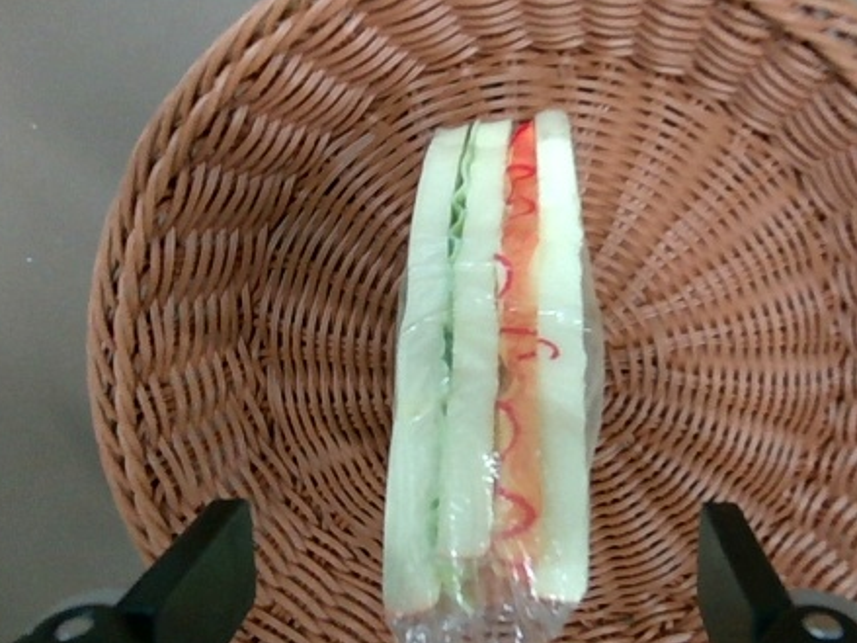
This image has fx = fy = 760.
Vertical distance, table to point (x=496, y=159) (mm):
49
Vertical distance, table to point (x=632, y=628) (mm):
17
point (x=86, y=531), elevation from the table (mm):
0
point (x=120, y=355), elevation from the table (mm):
54
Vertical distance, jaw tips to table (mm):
131
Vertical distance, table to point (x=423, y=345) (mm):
92
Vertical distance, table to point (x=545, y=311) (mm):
89
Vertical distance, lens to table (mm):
283
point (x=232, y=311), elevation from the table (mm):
19
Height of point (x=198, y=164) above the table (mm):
44
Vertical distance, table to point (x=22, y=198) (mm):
0
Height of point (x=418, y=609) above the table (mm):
132
